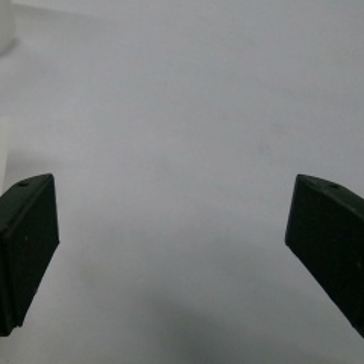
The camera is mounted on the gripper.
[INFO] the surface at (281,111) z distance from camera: 21.5 cm
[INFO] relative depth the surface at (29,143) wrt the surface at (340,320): 4.4 cm
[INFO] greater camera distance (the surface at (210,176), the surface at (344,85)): the surface at (344,85)
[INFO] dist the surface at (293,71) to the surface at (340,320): 16.9 cm
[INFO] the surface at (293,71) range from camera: 24.2 cm
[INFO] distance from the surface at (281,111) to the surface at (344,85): 5.6 cm
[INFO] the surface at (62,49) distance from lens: 24.4 cm
